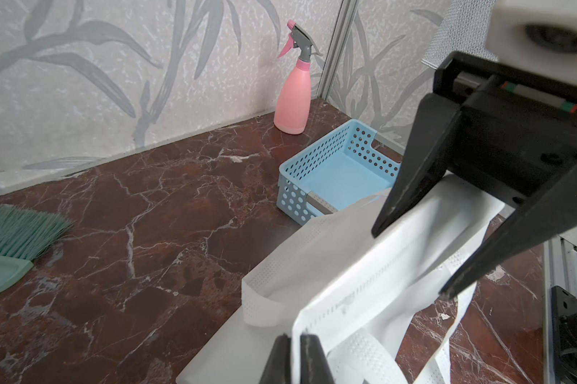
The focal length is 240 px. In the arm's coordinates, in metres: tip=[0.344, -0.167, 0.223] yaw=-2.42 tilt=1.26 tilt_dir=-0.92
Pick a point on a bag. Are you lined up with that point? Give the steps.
Bag: at (342, 286)
Going straight down, the gripper lands at: (297, 347)
Error right in the image ≈ 0.020 m
Error up in the image ≈ 0.023 m
Image right, in the arm's axes = (cos(yaw), sin(yaw)) = (cos(-2.42), sin(-2.42)) = (-0.751, -0.661)
Image up, in the arm's axes = (-sin(yaw), cos(yaw)) = (0.661, -0.751)
Move = error right · image right + error up · image up = 0.020 · (-0.751, -0.661) + 0.023 · (0.661, -0.751) = (0.000, -0.030) m
New position = tip + move = (0.344, -0.167) + (0.000, -0.030) = (0.344, -0.197) m
Length of the move = √(0.000² + (-0.030)²) = 0.030 m
Lined up (within 0.02 m)? 0.030 ≥ 0.02, so no
